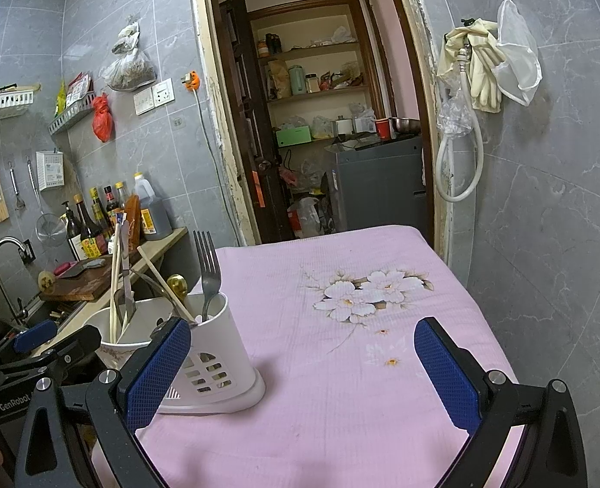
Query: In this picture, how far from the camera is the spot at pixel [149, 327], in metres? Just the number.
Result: 0.267
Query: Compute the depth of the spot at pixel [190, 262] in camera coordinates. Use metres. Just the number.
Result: 0.994
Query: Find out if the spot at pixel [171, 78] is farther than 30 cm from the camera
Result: Yes
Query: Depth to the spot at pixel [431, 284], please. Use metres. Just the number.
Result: 0.388
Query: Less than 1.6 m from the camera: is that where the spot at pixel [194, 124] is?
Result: Yes
